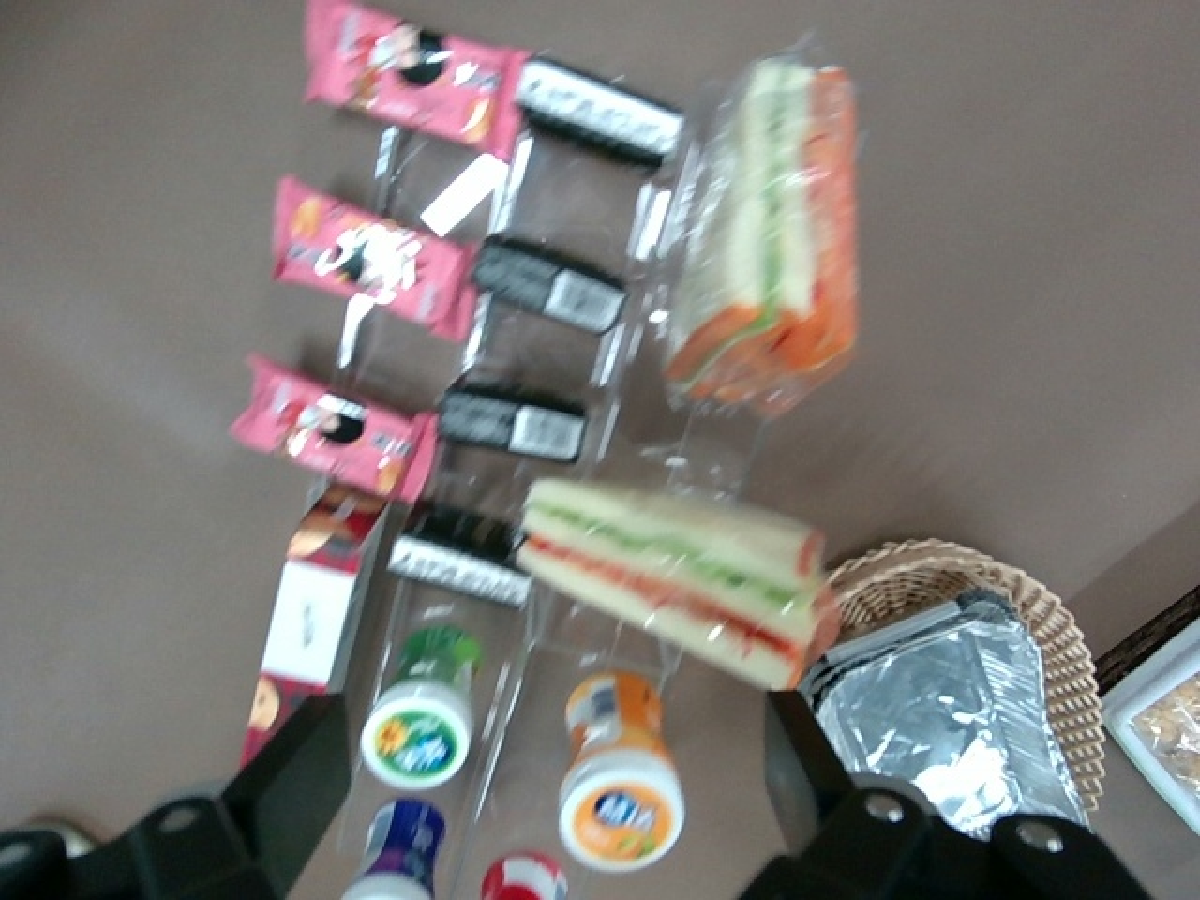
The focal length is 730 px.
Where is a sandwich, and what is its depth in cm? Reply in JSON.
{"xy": [722, 580], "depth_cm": 28.9}
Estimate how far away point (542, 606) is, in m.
0.521
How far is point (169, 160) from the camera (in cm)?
45.2
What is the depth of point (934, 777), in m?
0.508
